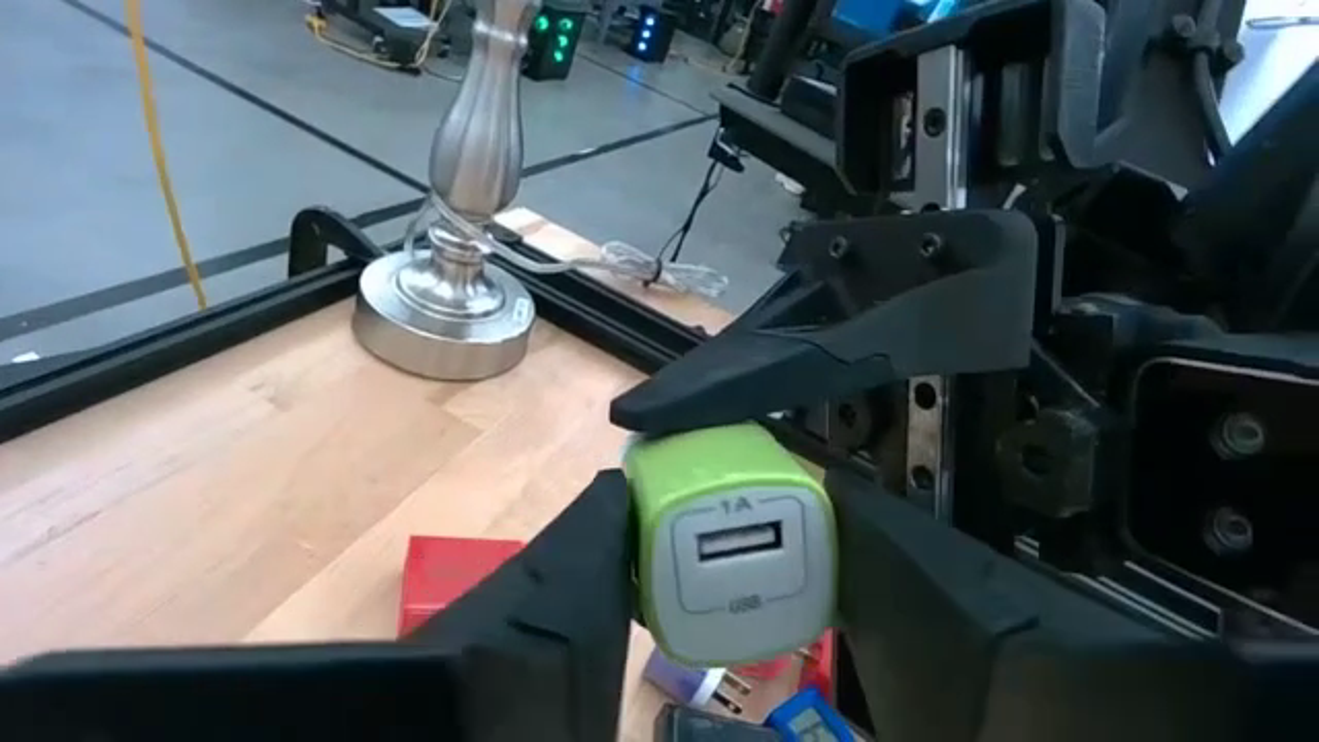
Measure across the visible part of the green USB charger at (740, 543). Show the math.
Physical size ≈ 2.7 cm
Endpoints: (637, 557), (833, 531)
Apparent size = √((833 - 637)² + (557 - 531)²) = 198 px
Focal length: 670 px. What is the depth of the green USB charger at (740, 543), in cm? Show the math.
Depth = focal length · physical size / apparent size = 670 · 2.7 / 198 = 9.1 cm
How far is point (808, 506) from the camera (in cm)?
9.0
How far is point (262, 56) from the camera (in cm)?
307.9
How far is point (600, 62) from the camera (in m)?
5.23
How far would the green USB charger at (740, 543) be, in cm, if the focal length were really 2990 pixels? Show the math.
Depth = focal length · physical size / apparent size = 2990 · 2.7 / 198 = 40.8 cm
